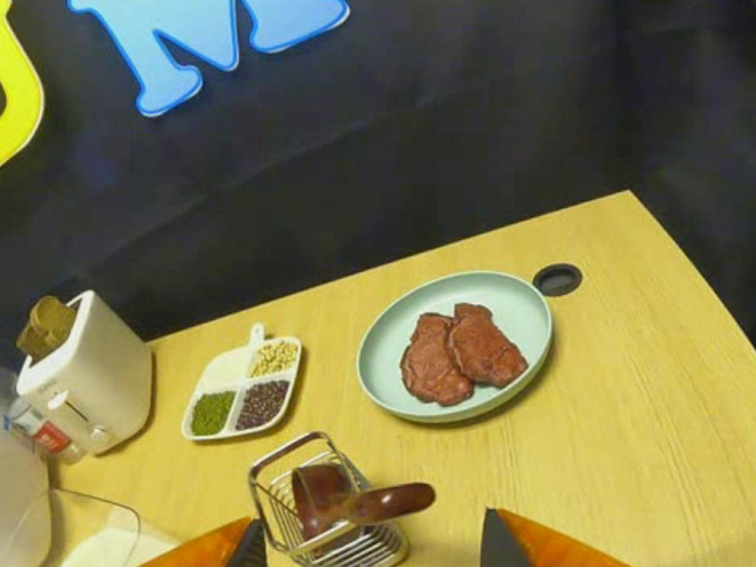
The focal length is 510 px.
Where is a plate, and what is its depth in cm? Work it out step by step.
Location: (492, 289)
Edge pixels: (367, 392), (546, 302)
Size in pixels = √((546 - 367)² + (392 - 302)²) = 200 px
Real size ≈ 20.3 cm
Depth = focal length × real size / size in pixels = 510 × 20.3 / 200 = 51.8 cm
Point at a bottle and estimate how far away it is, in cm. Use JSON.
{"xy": [29, 425], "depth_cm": 59.6}
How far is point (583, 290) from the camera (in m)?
0.49
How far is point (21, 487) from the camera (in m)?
0.51
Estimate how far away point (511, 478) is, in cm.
37.5
